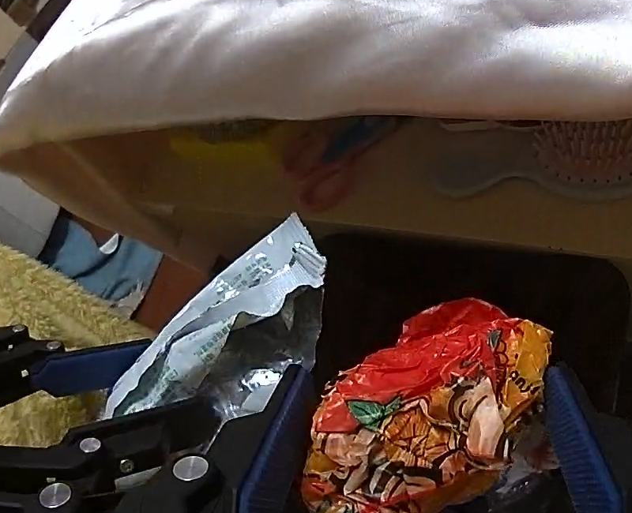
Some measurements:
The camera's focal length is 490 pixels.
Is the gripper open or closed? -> The gripper is open, with its jaws apart on either side of a wrapper.
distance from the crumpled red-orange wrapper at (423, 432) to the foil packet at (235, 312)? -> About 0.088m
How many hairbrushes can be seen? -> There is one hairbrush.
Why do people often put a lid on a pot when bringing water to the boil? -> A lid keeps the heat in, so the water boils faster.
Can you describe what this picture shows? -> A gripper with blue-lined jaws is around a crumpled red and orange wrapper beside a torn silver packet, with a hairbrush and scissors in the shade under a shiny pale cloth.
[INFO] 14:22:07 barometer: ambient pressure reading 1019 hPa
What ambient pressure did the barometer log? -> The barometer logged an ambient pressure of 1019 hPa.
